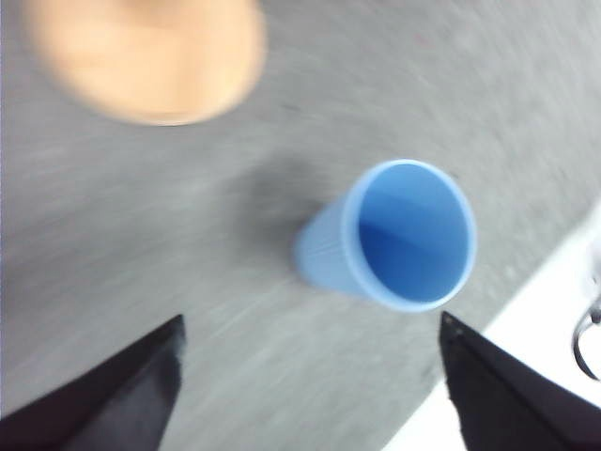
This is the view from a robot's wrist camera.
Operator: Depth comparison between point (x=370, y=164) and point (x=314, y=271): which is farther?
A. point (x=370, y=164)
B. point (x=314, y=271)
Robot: A
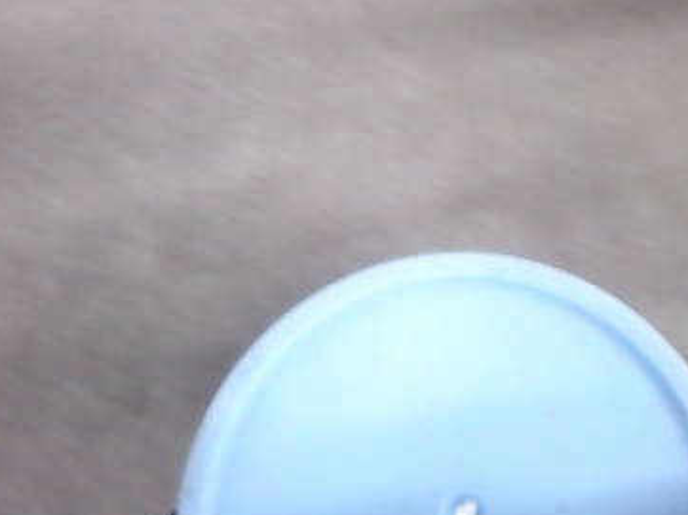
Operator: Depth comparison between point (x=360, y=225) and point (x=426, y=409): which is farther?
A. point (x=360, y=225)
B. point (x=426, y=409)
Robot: A
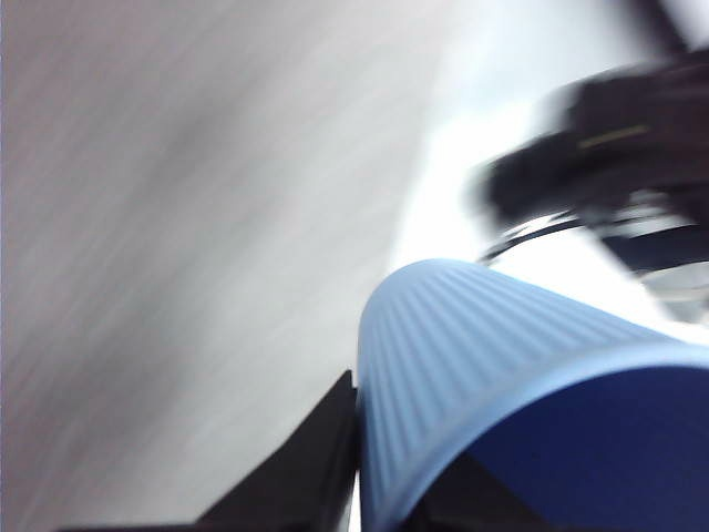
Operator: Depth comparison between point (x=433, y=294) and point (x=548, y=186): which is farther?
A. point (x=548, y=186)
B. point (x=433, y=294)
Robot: A
